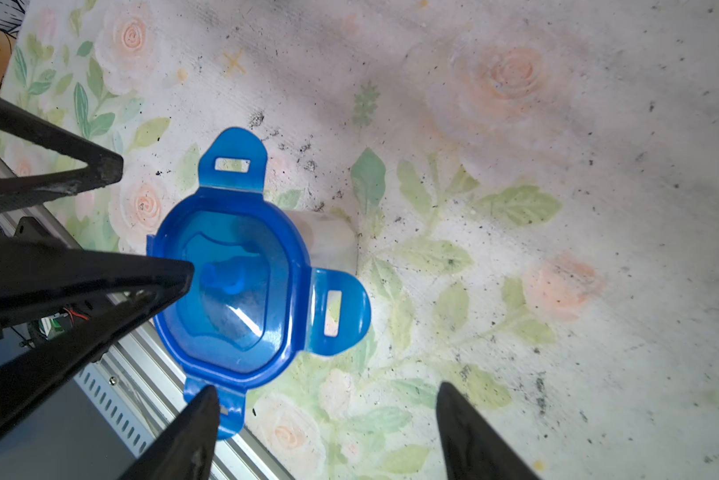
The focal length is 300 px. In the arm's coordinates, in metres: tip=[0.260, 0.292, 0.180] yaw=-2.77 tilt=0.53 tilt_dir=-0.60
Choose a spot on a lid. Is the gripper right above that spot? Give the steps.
Lid: pixel (230, 293)
Spot straight below the gripper: (358, 340)
Gap right in the image ≈ -0.059 m
Gap up in the image ≈ 0.019 m
Image right, in the arm's axes = (cos(yaw), sin(yaw)) = (cos(-2.77), sin(-2.77)) = (-0.932, -0.363)
Image up, in the arm's axes = (-sin(yaw), cos(yaw)) = (0.363, -0.932)
Move = gap right * image right + gap up * image up = -0.059 * (-0.932, -0.363) + 0.019 * (0.363, -0.932) = (0.062, 0.004) m
Target = tip + move = (0.260, 0.292) + (0.062, 0.004) = (0.322, 0.296) m
Distance to move = sqrt(0.062^2 + 0.004^2) = 0.062 m
Lined up (within 0.02 m)? 0.062 >= 0.02, so no
